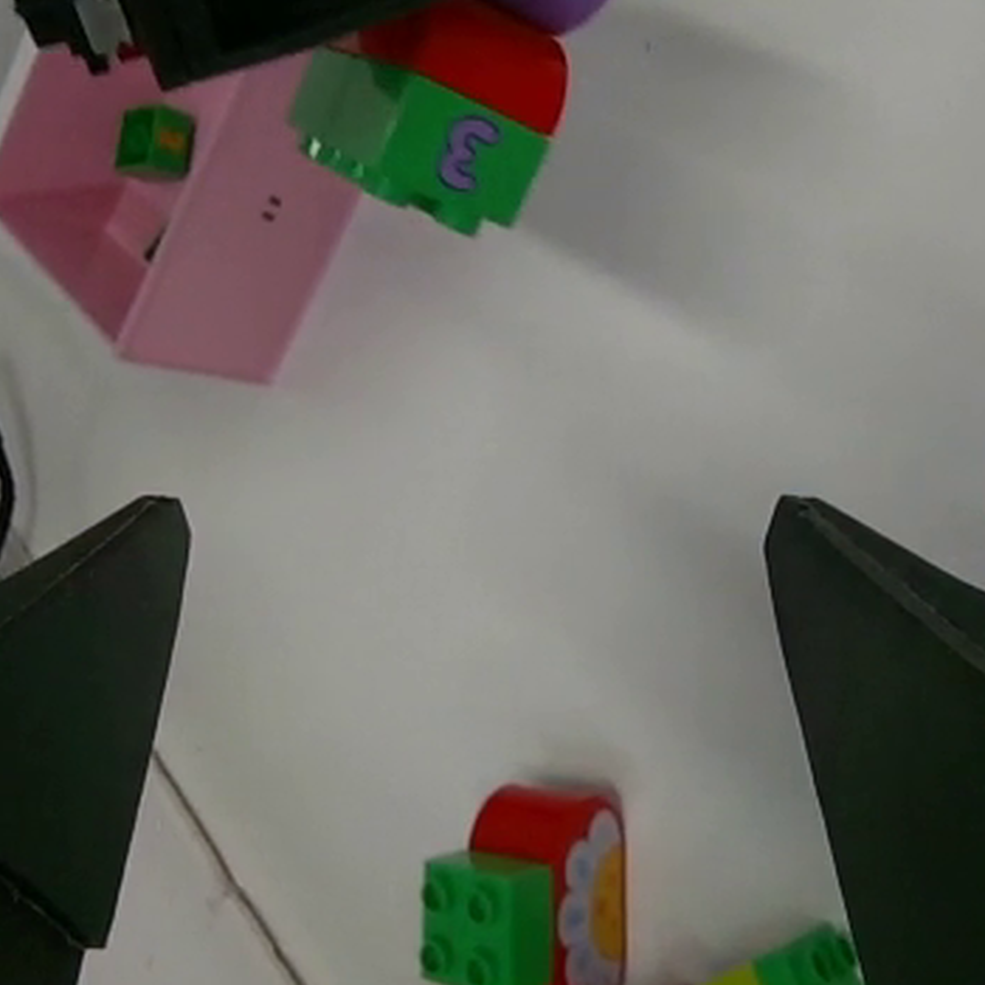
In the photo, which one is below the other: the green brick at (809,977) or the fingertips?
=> The green brick at (809,977).
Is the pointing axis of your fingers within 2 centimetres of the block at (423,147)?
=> Yes.
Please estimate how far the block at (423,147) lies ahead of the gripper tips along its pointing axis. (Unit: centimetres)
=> About 7.9 centimetres.
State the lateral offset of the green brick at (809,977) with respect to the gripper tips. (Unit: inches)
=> 3.1 inches to the right.
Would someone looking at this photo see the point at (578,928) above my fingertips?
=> No.
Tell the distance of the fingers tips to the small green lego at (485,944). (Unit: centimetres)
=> About 19.7 centimetres.
